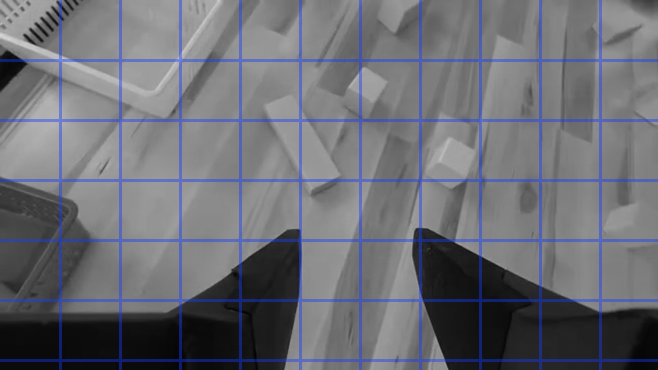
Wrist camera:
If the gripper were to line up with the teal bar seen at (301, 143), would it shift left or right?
left
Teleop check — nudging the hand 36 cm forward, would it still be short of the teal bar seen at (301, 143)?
No
